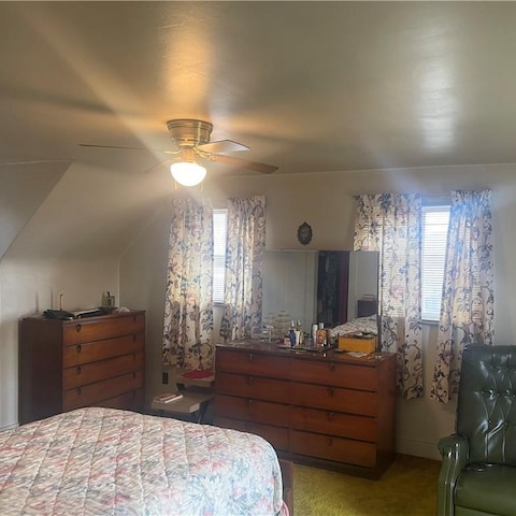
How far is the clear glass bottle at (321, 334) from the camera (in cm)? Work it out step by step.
Endpoints: (322, 322), (321, 349)
Real size ≈ 22.5 cm
Size in the image = √((322 - 321)² + (349 - 322)²) = 27 px
Focal length ≈ 500 px
Depth = focal length × real size / size in the image = 500 × 22.5 / 27 = 416.7 cm
